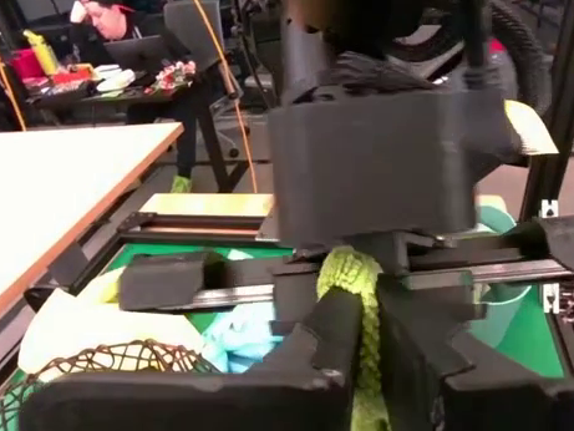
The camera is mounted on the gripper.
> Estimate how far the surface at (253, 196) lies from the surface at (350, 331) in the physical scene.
0.816 m
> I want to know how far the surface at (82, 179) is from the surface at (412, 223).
1.129 m
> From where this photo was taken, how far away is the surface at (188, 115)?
2.144 m
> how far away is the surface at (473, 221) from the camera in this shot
0.097 m
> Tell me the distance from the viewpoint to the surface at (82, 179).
1.075 m
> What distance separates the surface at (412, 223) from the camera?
0.095 m
